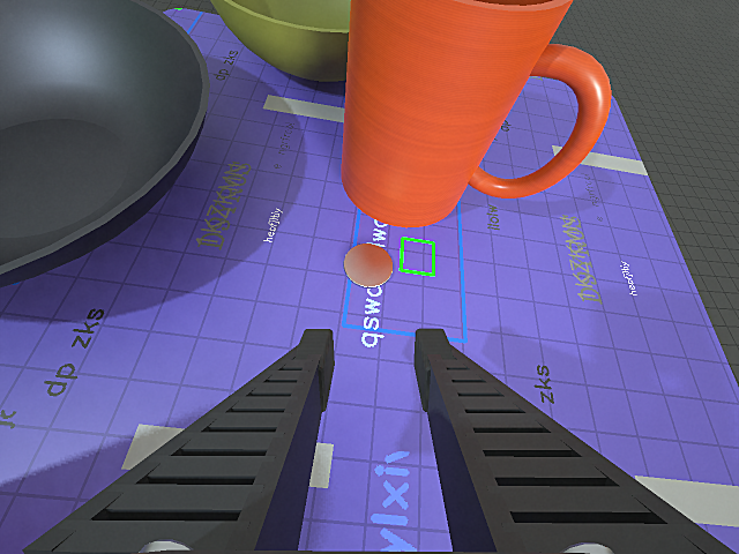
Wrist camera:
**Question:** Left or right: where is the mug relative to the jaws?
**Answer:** Right

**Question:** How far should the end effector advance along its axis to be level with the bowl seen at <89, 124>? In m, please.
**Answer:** 0.112 meters

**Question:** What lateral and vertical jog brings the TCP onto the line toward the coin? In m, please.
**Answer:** Left by 0.003 meters, up by 0.002 meters

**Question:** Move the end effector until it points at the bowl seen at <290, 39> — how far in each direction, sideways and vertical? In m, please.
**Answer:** Left by 0.045 meters, up by 0.113 meters

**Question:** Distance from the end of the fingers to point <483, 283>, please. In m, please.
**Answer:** 0.095 meters

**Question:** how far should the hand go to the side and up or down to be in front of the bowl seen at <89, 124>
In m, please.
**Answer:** Left by 0.159 meters, up by 0.071 meters

